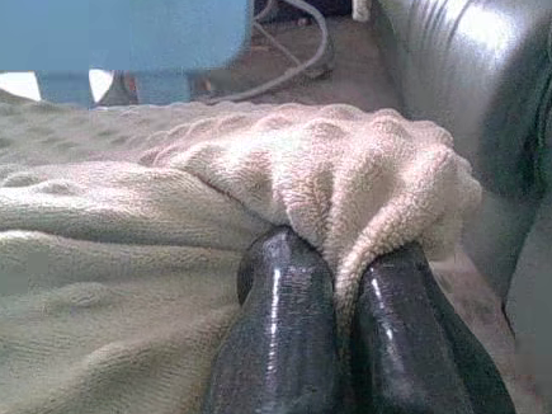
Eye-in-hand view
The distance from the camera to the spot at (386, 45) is 106 centimetres.
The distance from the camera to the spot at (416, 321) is 6 centimetres.
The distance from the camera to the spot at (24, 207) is 10 centimetres.
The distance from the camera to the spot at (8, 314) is 9 centimetres.
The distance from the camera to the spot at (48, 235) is 10 centimetres.
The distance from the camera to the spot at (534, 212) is 56 centimetres.
